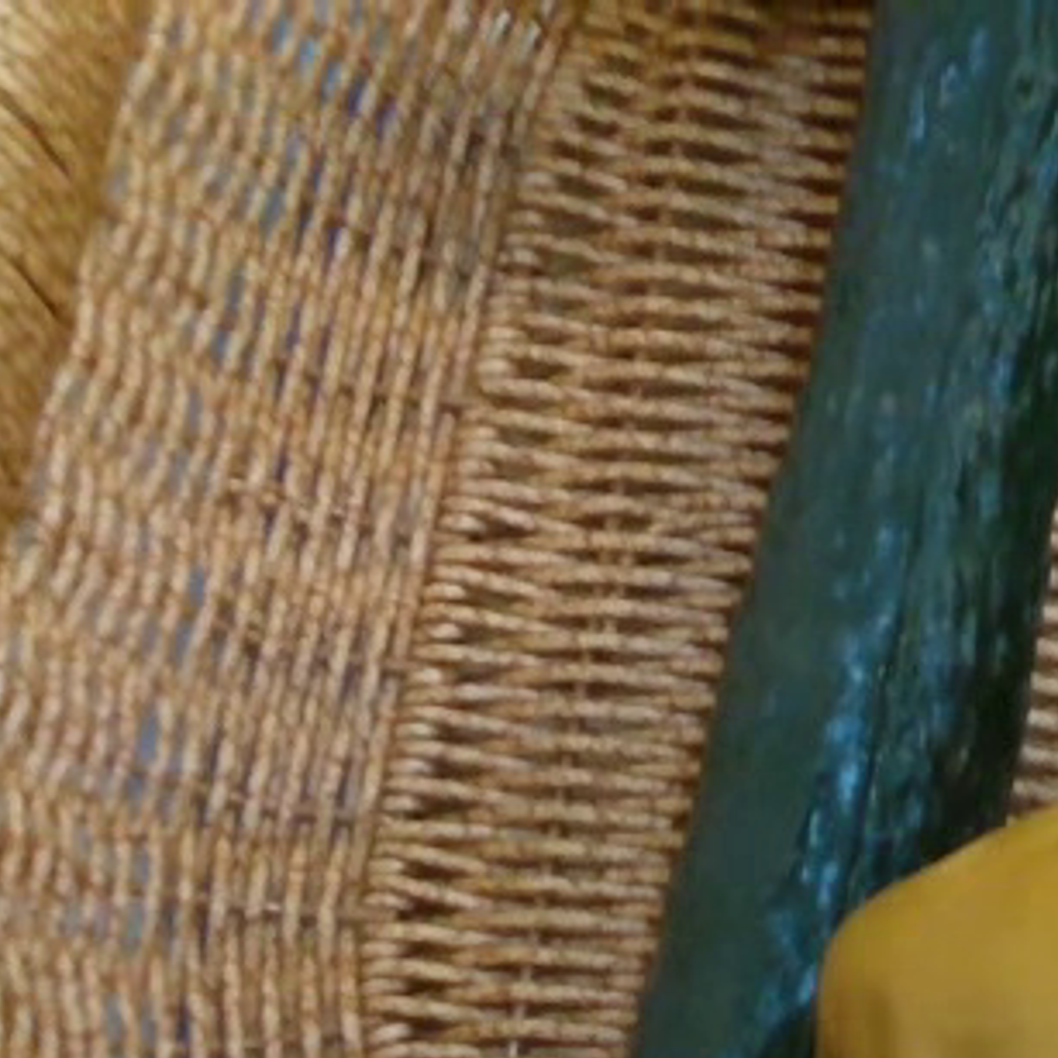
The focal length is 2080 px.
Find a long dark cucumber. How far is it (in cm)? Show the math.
Location: (866, 732)
Endpoints: (736, 618), (1024, 688)
Apparent size = sqrt((1024 - 736)^2 + (688 - 618)^2) = 296 px
Physical size: about 3.6 cm
Depth = focal length * physical size / apparent size = 2080 * 3.6 / 296 = 25.3 cm
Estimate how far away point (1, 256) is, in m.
0.254
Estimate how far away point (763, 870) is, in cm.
23.7
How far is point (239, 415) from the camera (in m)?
0.291
